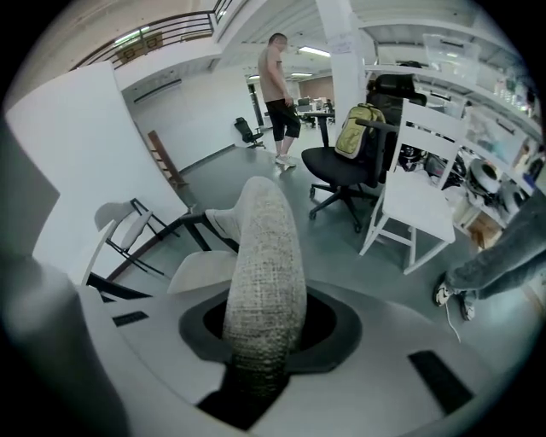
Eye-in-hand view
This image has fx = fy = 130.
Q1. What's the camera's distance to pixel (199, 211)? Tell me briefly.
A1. About 1.58 meters from the camera.

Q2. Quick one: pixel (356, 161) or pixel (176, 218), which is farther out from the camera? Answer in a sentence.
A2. Pixel (176, 218) is deeper.

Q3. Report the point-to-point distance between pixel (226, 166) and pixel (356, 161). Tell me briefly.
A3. Just about 2.64 meters.

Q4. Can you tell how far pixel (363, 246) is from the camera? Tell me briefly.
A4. 0.78 meters from the camera.

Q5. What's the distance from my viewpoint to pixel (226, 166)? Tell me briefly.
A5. 2.68 meters, roughly.

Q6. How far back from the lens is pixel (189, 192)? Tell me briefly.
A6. Maybe 2.14 meters.

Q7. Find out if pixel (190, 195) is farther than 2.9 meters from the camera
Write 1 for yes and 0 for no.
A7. 0

